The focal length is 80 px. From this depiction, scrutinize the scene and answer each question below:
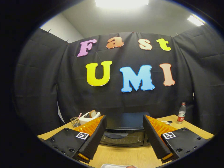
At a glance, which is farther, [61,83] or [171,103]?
[61,83]

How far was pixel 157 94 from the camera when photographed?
2.292 feet

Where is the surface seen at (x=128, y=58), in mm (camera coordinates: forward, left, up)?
(819, -180, 339)

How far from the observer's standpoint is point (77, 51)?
3.188 ft

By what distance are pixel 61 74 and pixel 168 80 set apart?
1409mm

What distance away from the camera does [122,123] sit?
13.34 inches

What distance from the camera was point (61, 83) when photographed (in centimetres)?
90.8

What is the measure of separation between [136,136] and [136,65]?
0.756m

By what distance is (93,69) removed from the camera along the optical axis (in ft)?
2.838

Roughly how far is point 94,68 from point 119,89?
401mm

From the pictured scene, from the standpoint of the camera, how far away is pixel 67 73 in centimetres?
91.1

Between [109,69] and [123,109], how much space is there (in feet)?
1.655

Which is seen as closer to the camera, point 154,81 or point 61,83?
point 154,81

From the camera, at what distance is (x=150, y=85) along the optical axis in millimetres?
725

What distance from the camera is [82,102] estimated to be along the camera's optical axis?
823 mm

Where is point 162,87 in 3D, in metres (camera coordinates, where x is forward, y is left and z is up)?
(0.699, -0.535, -0.041)
